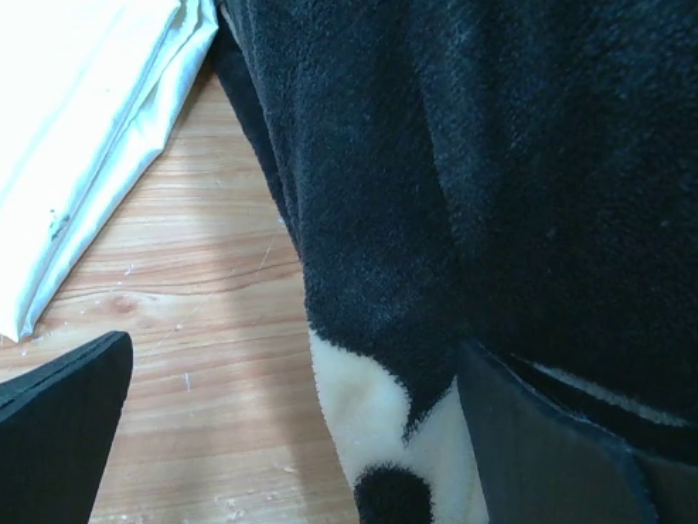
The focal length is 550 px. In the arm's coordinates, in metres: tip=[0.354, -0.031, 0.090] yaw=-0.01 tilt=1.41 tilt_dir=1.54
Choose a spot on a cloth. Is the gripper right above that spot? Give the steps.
Cloth: at (31, 77)
Spot straight below the gripper: (262, 429)
Gap right in the image ≈ -0.123 m
Gap up in the image ≈ 0.159 m
Image right, in the arm's axes = (cos(yaw), sin(yaw)) = (cos(-0.01), sin(-0.01)) = (1.000, -0.010)
Image up, in the arm's axes = (-sin(yaw), cos(yaw)) = (0.010, 1.000)
Move = gap right · image right + gap up · image up = -0.123 · (1.000, -0.010) + 0.159 · (0.010, 1.000) = (-0.121, 0.160) m
New position = tip + move = (0.354, -0.031) + (-0.121, 0.160) = (0.233, 0.129) m
Distance to move = √((-0.121)² + 0.160²) = 0.201 m
Lined up (within 0.02 m)? 0.201 ≥ 0.02, so no
